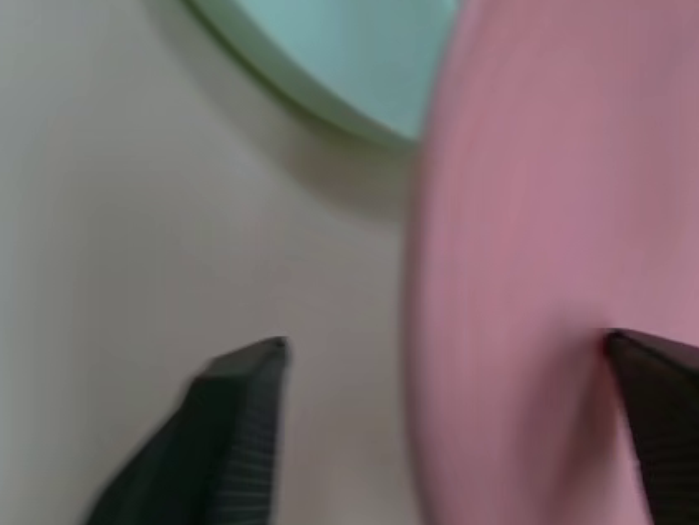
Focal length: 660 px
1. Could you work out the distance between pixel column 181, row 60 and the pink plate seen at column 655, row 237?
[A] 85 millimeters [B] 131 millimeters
[B] 131 millimeters
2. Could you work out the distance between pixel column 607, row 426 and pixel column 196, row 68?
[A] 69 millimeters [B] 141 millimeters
[B] 141 millimeters
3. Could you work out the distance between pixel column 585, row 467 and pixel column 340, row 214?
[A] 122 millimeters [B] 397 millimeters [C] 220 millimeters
[A] 122 millimeters
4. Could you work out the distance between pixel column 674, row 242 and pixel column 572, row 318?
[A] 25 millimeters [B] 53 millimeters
[A] 25 millimeters
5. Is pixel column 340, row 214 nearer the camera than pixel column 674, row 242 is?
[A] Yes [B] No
[B] No
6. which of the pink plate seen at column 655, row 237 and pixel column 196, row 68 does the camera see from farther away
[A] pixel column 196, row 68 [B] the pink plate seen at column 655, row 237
[A] pixel column 196, row 68
